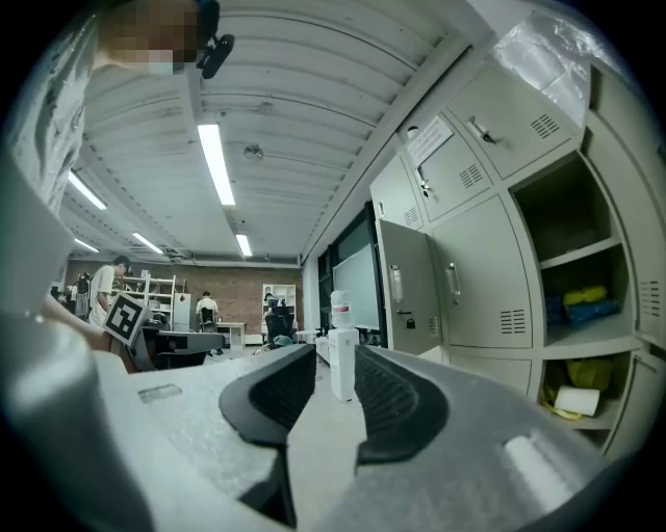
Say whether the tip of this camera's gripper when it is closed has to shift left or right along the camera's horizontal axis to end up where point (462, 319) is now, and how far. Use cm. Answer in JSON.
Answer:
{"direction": "right", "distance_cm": 42.1}

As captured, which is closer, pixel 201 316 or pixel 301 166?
pixel 301 166

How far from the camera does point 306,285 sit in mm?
4553

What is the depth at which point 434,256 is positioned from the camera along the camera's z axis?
0.528 m

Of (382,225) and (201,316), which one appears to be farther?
(201,316)

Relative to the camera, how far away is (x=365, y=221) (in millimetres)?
2574

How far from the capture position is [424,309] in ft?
1.494

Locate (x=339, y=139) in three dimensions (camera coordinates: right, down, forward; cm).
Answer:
(7.4, -150.6, 155.3)

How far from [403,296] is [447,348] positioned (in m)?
0.280

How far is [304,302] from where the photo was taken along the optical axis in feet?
15.315

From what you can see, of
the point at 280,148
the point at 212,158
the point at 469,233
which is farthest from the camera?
the point at 280,148

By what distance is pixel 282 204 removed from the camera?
2656 millimetres

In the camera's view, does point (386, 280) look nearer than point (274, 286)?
Yes

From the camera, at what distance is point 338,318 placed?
1.831m

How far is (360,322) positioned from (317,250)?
236.8 centimetres

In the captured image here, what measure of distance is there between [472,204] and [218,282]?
560.4cm

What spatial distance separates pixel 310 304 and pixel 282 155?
3.500 metres

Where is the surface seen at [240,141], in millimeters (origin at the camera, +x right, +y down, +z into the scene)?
(-1078, -1463, 1381)

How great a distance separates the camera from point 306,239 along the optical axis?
4145mm

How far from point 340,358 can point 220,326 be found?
153.74 inches

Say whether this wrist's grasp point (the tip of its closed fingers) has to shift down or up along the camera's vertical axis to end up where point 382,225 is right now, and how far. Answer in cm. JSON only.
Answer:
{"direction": "up", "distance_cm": 17.7}

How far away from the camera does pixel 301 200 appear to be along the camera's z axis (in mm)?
2600

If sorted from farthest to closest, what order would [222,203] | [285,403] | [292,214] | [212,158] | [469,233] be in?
[292,214] > [222,203] > [212,158] > [469,233] > [285,403]

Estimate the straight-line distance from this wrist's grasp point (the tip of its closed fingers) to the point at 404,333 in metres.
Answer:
0.373

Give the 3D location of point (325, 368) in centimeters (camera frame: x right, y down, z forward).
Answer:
(-15.3, 188.8, 261.7)

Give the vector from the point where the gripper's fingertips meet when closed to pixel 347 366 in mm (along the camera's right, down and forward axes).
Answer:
(162, 1081, 1503)

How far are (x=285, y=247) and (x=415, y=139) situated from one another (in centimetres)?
433.0
